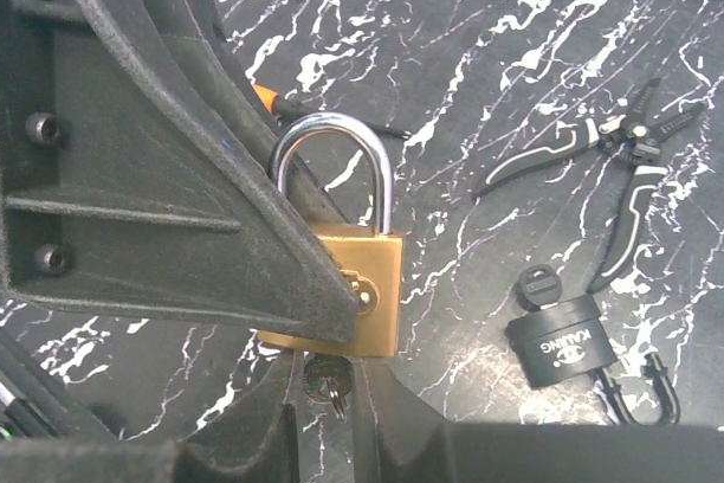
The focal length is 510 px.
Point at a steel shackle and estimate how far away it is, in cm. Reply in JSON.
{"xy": [321, 122], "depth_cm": 12.0}
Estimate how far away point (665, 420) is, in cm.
32.6
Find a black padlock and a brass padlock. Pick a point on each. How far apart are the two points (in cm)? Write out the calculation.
Black padlock: pixel (557, 337), depth ~ 33.3 cm
Brass padlock: pixel (367, 246), depth ~ 11.8 cm
Gap across the image ~ 14.3 cm
Depth gap = 33.3 - 11.8 = 21.5 cm
Straight-line distance = sqrt(gap across the image**2 + depth gap**2) = sqrt(14.3**2 + 21.5**2) = 25.8 cm
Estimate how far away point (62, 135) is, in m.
0.112
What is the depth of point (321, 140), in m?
0.441
